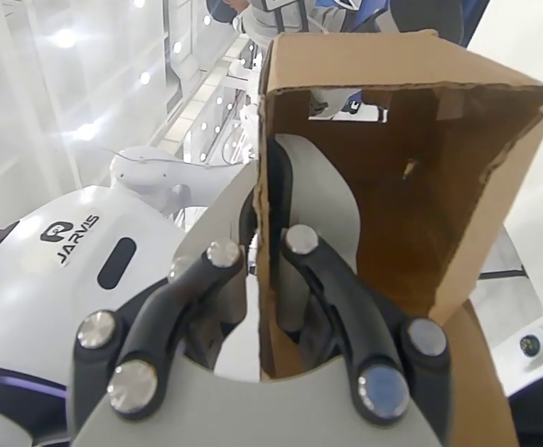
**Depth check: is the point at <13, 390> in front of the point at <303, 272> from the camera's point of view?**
No.

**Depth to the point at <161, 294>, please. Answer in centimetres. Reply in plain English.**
That's 8.0 cm.

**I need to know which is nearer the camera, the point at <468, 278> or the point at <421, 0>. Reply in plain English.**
Pretty sure it's the point at <468, 278>.

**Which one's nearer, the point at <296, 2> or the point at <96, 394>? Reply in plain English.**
The point at <96, 394> is closer.

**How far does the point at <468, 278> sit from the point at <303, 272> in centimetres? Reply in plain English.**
Just about 9.9 cm.

